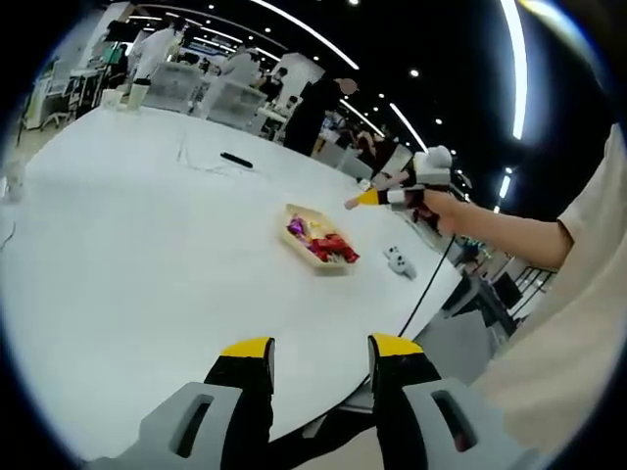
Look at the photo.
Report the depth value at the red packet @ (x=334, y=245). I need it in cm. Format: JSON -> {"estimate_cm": 46.9}
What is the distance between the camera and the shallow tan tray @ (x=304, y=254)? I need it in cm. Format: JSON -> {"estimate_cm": 41.0}
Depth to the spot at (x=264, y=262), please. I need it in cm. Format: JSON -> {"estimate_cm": 35.3}
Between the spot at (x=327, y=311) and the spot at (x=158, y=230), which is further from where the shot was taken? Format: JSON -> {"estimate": "spot at (x=327, y=311)"}
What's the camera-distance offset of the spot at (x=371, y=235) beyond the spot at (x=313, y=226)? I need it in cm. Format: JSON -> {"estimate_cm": 28.0}
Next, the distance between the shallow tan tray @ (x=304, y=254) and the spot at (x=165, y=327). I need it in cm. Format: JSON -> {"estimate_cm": 28.8}
